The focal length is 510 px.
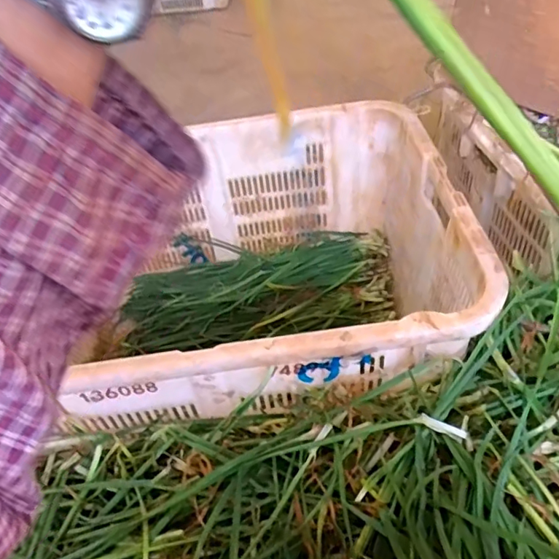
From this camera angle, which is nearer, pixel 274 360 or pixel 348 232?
pixel 274 360

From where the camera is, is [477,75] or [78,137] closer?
[477,75]

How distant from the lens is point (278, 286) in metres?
0.939

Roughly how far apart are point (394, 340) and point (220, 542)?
0.260 metres

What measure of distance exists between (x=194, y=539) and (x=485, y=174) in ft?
2.079

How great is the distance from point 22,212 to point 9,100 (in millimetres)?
39

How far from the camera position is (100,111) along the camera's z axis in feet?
0.735

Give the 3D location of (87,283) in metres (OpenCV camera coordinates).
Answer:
(-0.079, 0.002, 0.212)

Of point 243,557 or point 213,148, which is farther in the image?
point 213,148

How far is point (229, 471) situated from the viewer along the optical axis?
1.696ft

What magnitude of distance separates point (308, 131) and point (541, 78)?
1.109 feet

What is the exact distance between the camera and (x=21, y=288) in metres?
0.205

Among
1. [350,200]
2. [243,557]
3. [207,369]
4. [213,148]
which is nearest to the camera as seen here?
[243,557]

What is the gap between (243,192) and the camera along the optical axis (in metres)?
0.914

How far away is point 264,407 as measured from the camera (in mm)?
615

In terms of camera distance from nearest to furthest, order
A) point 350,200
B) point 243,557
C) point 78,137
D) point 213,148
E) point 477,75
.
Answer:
1. point 477,75
2. point 78,137
3. point 243,557
4. point 213,148
5. point 350,200

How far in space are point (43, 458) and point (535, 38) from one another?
0.843 meters

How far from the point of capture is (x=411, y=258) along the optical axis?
0.848m

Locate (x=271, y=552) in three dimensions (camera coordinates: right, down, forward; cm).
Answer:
(-0.7, 24.6, 46.3)

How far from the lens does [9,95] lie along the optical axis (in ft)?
0.507

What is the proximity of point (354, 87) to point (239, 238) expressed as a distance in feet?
2.832

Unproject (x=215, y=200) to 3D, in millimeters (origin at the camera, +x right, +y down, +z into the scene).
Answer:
(-115, -141, 919)

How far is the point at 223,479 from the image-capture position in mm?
529
